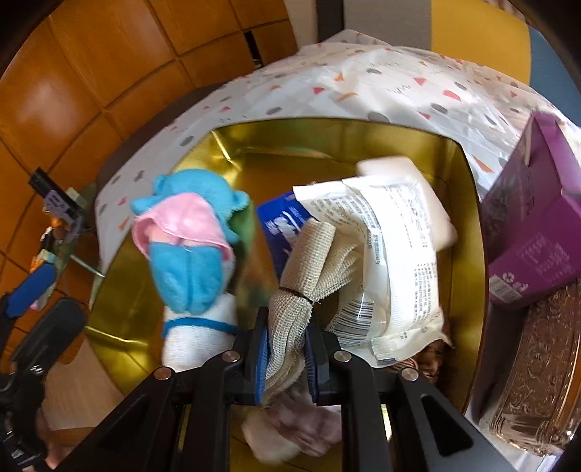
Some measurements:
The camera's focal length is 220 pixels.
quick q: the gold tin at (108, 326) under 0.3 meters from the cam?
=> yes
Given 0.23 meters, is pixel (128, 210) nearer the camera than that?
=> no
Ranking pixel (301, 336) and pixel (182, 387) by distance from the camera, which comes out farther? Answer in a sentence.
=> Of pixel (301, 336) and pixel (182, 387), the more remote from the camera is pixel (301, 336).
